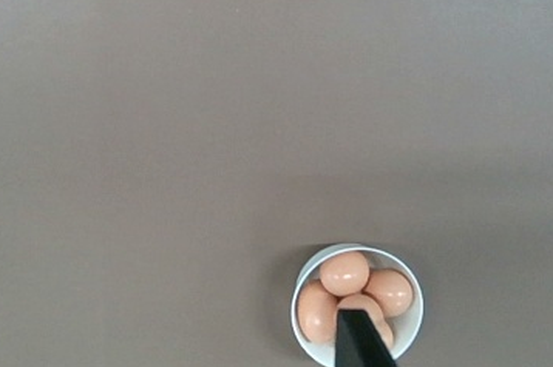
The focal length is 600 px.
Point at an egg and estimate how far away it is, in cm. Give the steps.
Pixel: (343, 275)
Edge pixels: (321, 280), (367, 268)
Size in pixels = sqrt((367 - 321)**2 + (280 - 268)**2) = 48 px
Actual size ~ 4.2 cm
Distance = focal length * actual size / size in pixels = 600 * 4.2 / 48 = 52.5 cm
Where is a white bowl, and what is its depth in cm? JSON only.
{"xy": [405, 326], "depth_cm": 52.9}
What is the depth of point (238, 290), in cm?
57.1
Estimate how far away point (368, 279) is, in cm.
53.1
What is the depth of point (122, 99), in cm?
55.0
